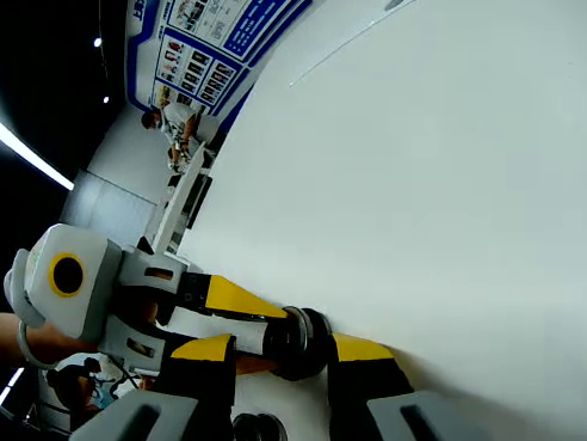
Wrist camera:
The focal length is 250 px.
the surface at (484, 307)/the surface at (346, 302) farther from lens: surface at (346, 302)
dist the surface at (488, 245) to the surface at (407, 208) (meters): 0.051
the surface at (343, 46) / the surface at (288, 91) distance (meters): 0.145
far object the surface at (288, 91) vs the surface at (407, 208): surface at (288, 91)
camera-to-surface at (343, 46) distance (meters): 0.305
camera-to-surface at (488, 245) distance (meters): 0.079
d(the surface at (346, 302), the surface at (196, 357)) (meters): 0.082
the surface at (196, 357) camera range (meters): 0.081
